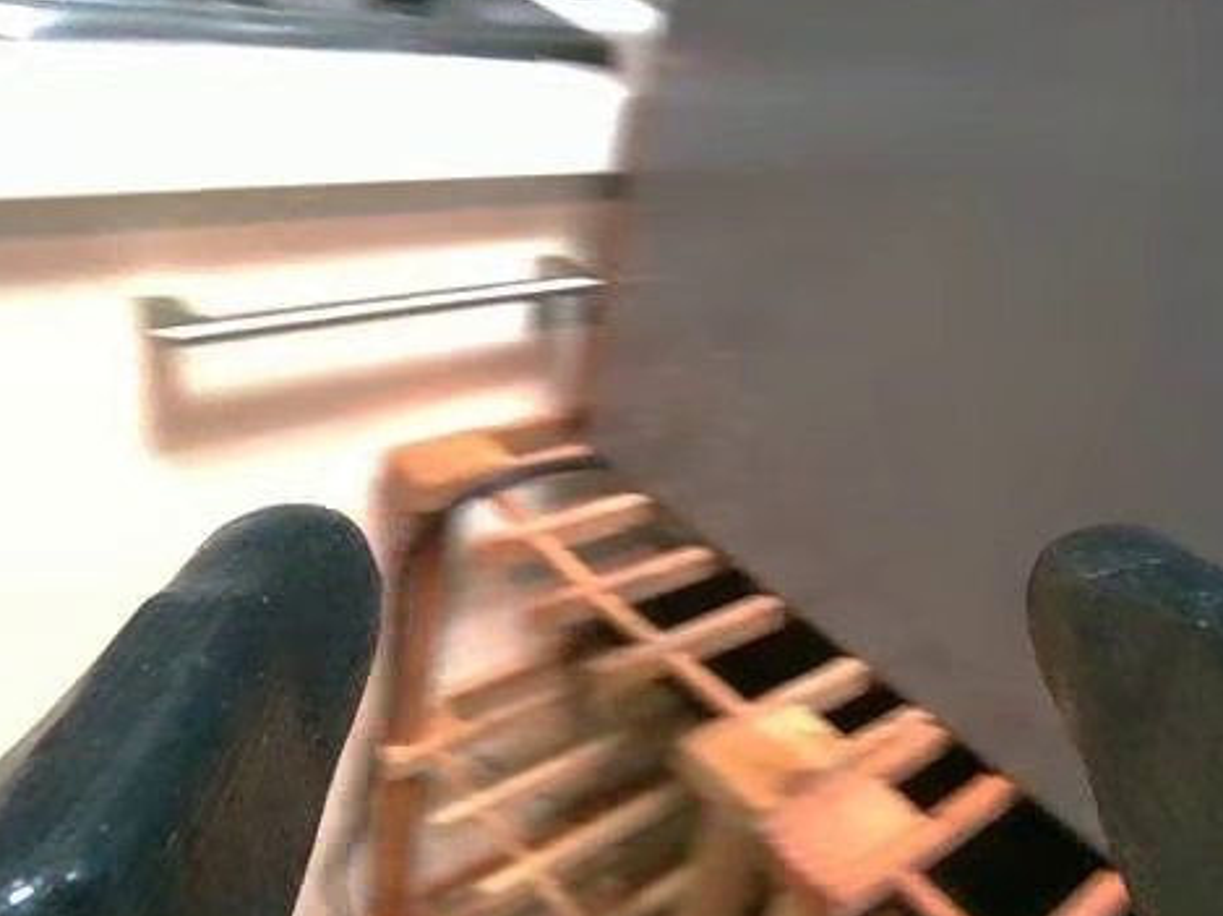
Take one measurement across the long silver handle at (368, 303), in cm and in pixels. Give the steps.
Real size ~ 19.7 cm
Edge pixels: (143, 325), (600, 281)
Size in pixels = sqrt((600 - 143)**2 + (325 - 281)**2) = 459 px
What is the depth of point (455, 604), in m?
0.535
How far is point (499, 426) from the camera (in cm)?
51.5
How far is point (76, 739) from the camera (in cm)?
6.3
